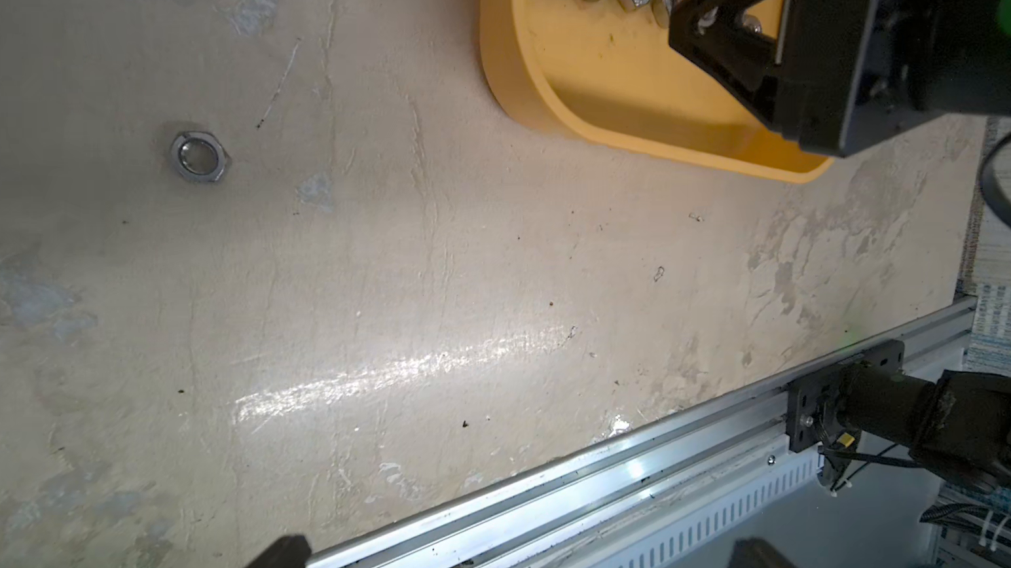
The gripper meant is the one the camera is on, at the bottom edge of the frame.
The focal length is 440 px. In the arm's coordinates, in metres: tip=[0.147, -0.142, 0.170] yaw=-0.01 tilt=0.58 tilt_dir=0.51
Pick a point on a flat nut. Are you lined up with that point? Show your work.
Flat nut: pixel (198, 157)
Spot straight below the gripper: (377, 359)
Offset right in the picture ~ -0.065 m
Offset up in the picture ~ 0.092 m
Picture right, in the arm's axes = (cos(yaw), sin(yaw)) = (cos(-0.01), sin(-0.01)) = (1.000, -0.010)
Picture up, in the arm's axes = (-sin(yaw), cos(yaw)) = (0.010, 1.000)
Move = offset right * picture right + offset up * picture up = -0.065 * (1.000, -0.010) + 0.092 * (0.010, 1.000) = (-0.064, 0.093) m
Target = tip + move = (0.147, -0.142) + (-0.064, 0.093) = (0.083, -0.049) m
Distance to move = sqrt((-0.064)**2 + 0.093**2) = 0.113 m
Lined up (within 0.02 m)? 0.113 >= 0.02, so no
